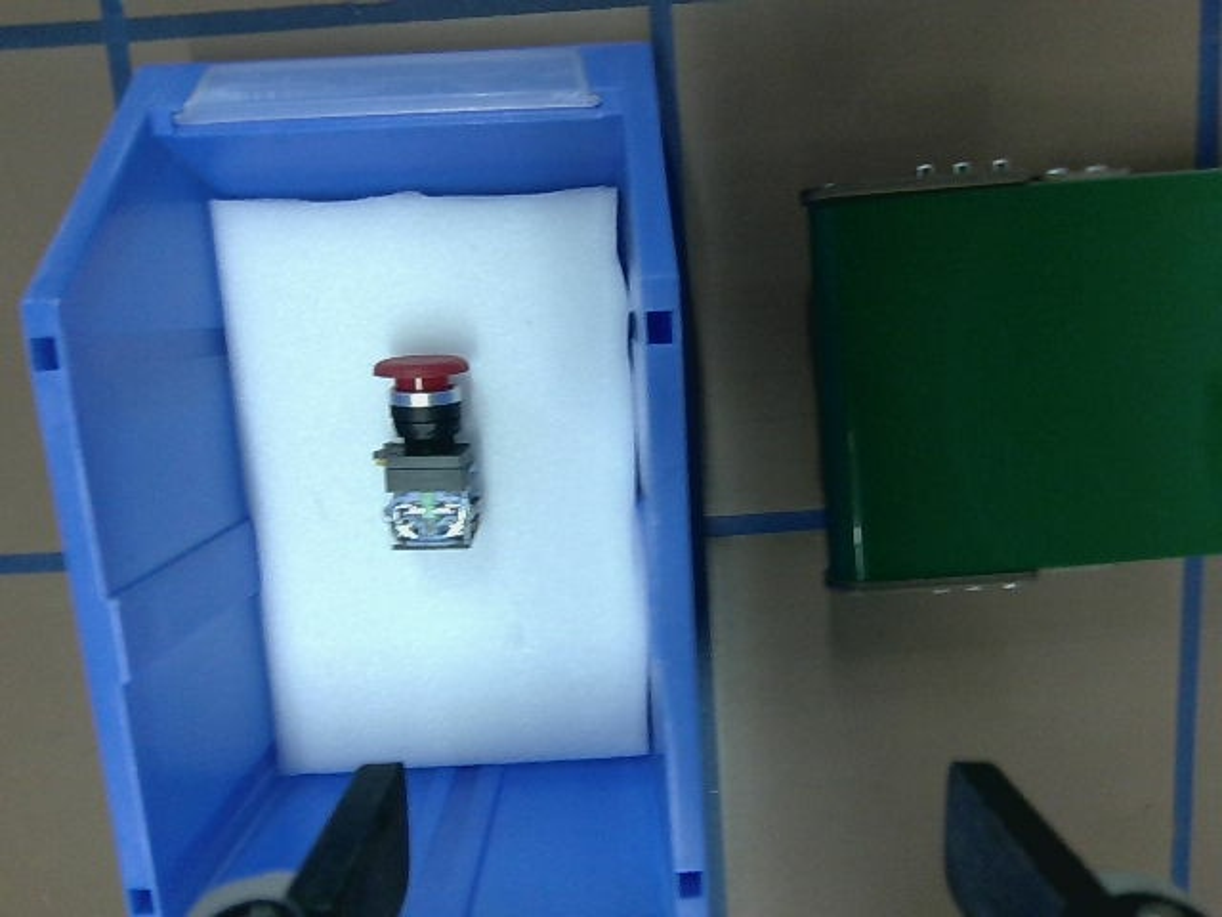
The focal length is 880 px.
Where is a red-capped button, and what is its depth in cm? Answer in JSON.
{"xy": [417, 373], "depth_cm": 36.1}
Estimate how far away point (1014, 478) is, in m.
0.346
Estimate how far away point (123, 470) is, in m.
0.309
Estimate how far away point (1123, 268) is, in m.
0.333
